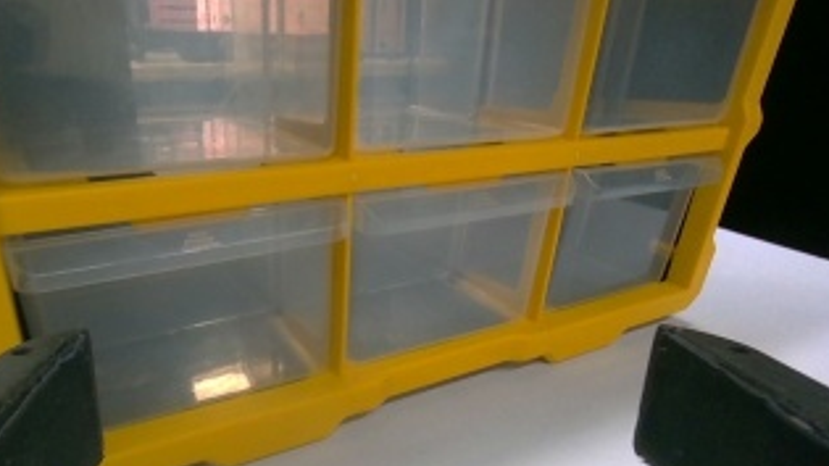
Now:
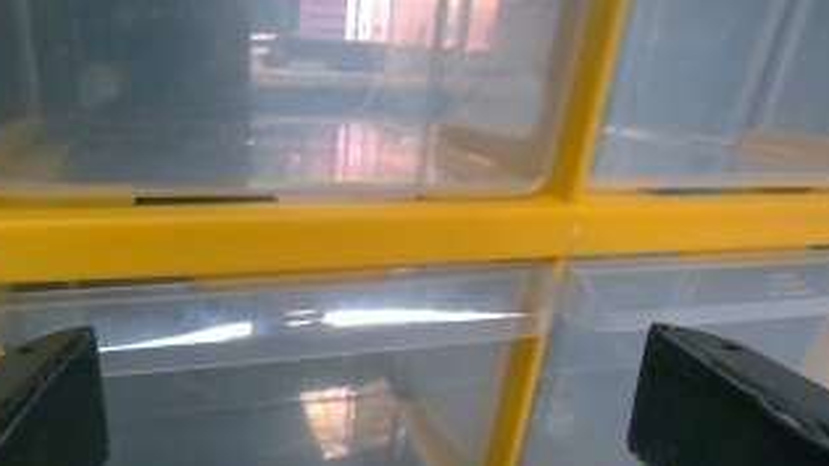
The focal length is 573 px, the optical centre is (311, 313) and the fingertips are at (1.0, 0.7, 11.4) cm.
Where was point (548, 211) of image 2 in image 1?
[336, 167]
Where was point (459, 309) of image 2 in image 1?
[293, 228]
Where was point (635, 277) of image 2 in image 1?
[395, 202]
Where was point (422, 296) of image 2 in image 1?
[270, 222]
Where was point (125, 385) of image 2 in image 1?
[97, 289]
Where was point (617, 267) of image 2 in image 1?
[384, 196]
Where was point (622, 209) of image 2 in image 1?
[380, 162]
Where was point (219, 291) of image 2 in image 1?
[147, 229]
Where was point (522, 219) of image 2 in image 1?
[322, 173]
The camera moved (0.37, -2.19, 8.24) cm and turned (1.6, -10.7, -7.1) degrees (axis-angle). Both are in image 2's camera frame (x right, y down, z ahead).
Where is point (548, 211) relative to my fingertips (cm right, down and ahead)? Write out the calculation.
Same point in image 1: (336, 167)
Lens distortion: small
Corrected for the turn = (336, 167) rotated by (-1.6, 10.7, 7.1) degrees = (462, 191)
Disparity in x = 462 − 548 = -86 px
Pixels from centre = 462 − 311 = 151 px
Depth = (focal length × move right − pixels from centre × move ahead) / disparity = (573 × 0.37 − 151 × 8.24) / (-86) = (212.01 − 1244.24) / (-86) = -1032.23 / (-86) = 12.0 cm
Right of the camera = (x − centre x) × depth / focal length = (548 − 311) × 12.0 / 573 = 5.0 cm
Down from the camera = (y − centre y) × depth / focal length = (211 − 313) × 12.0 / 573 = -2.1 cm
Offset = (right, down, depth) − fingertips = (5.0, -2.1, 12.0) − (1.0, 0.7, 11.4) = (4.0, -2.8, 0.6) cm
Between the fingers? no
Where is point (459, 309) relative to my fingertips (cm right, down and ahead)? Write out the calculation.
Same point in image 1: (293, 228)
Lens distortion: small
Corrected for the turn = (293, 228) rotated by (-1.6, 10.7, 7.1) degrees = (410, 248)
Disparity in y = 248 − 309 = -61 px
Pixels from centre = 248 − 313 = -65 px
Depth = (focal length × move down − pixels from centre × move ahead) / disparity = (573 × (-2.19) − (-65) × 8.24) / (-61) = (-1254.87 − (-535.6)) / (-61) = -719.27 / (-61) = 11.8 cm
Right of the camera = (x − centre x) × depth / focal length = (459 − 311) × 11.8 / 573 = 3.0 cm
Down from the camera = (y − centre y) × depth / focal length = (309 − 313) × 11.8 / 573 = -0.1 cm
Offset = (right, down, depth) − fingertips = (3.0, -0.1, 11.8) − (1.0, 0.7, 11.4) = (2.0, -0.8, 0.4) cm
Between the fingers? maybe
